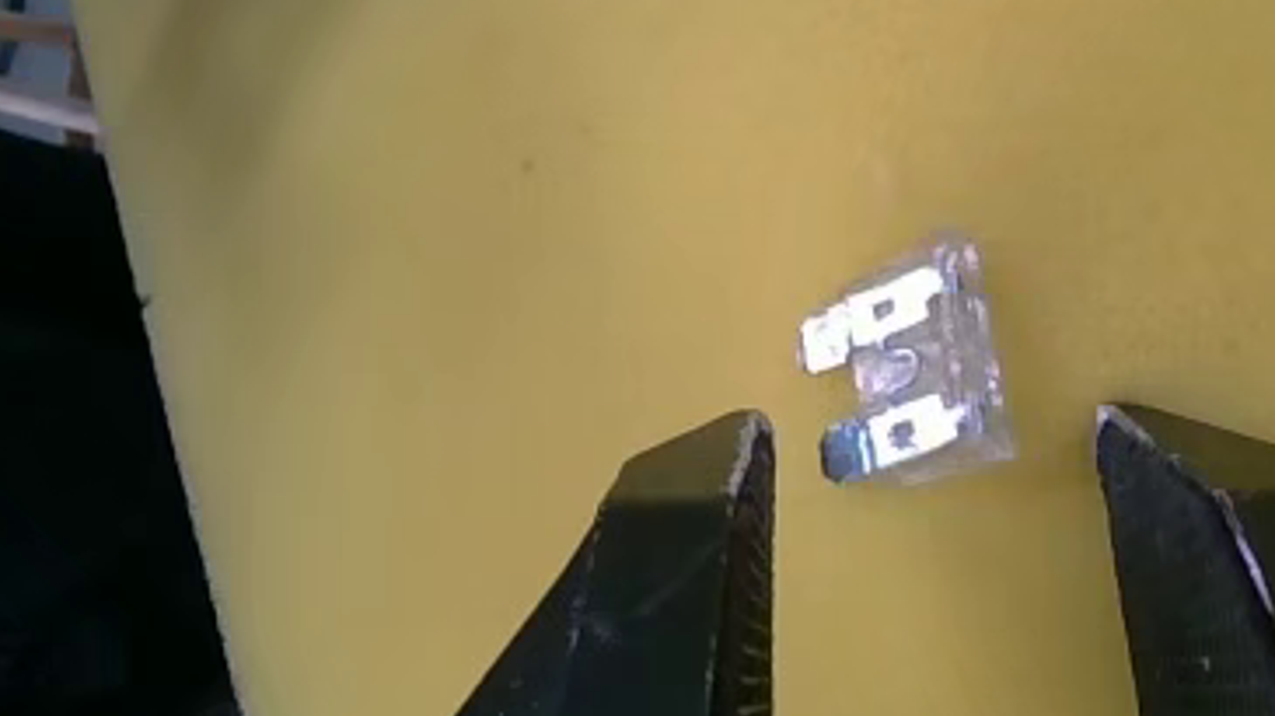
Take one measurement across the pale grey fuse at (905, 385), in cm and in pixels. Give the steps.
Actual size ~ 1.8 cm
Opposite edges: (884, 279), (924, 477)
Size in the image = sqrt((924 - 884)**2 + (477 - 279)**2) = 202 px
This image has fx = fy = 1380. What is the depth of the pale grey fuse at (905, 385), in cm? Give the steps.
Distance from the camera = focal length * actual size / size in the image = 1380 * 1.8 / 202 = 12.3 cm
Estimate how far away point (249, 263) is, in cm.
21.3
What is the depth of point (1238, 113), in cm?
10.3
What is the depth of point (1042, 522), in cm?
11.0
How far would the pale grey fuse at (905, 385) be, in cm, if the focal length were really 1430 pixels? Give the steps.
Distance from the camera = focal length * actual size / size in the image = 1430 * 1.8 / 202 = 12.7 cm
